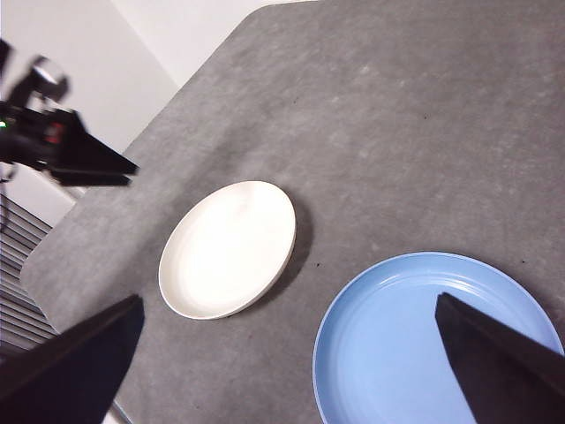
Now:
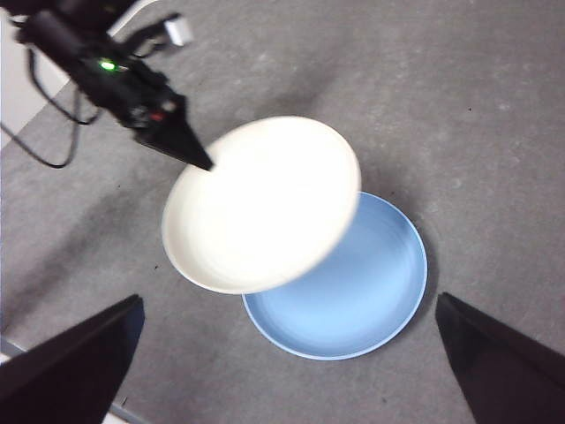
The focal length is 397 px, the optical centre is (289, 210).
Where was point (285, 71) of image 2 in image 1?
[390, 86]
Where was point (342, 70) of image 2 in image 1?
[463, 85]
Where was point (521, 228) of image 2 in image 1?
out of view
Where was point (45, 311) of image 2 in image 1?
hidden
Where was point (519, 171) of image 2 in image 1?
out of view
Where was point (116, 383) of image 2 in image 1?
on the gripper
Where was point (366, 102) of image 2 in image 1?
[493, 128]
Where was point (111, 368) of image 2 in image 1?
on the gripper
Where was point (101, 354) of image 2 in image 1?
on the gripper
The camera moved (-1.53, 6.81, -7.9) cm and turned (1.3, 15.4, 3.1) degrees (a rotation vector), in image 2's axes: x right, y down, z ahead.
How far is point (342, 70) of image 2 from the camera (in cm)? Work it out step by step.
Same point in image 1: (463, 85)
Lens distortion: small
Without the rotation = (463, 85) rotated by (-1.3, -15.4, -3.1) degrees = (340, 98)
Shift in y = 98 − 70 = 28 px
Pixels from centre = 98 − 210 = -112 px
Depth = (focal length × move down − pixels from centre × move ahead) ÷ shift = (397 × 6.81 − (-112) × (-7.9)) ÷ 28 = (2703.57 − 884.8) ÷ 28 = 1818.77 ÷ 28 = 65.0 cm
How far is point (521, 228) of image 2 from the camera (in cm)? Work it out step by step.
Same point in image 1: out of view, so can't triangulate
Depth by eye ≈ 42.1 cm
